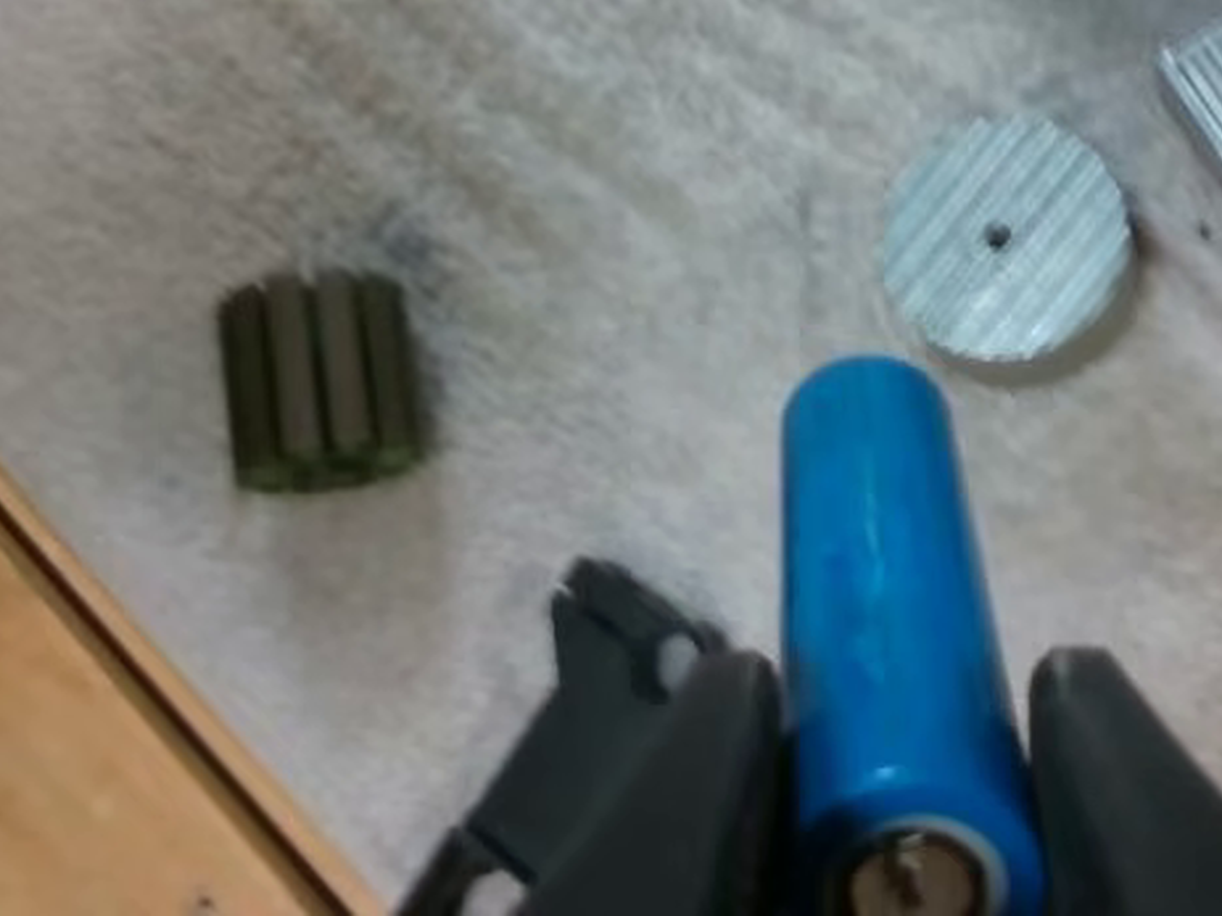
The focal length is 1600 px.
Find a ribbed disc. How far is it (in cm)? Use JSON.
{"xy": [1006, 244], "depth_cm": 31.3}
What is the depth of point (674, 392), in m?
0.355
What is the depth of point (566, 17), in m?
0.386
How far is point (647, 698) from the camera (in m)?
0.328
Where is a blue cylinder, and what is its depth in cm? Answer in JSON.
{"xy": [901, 724], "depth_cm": 10.3}
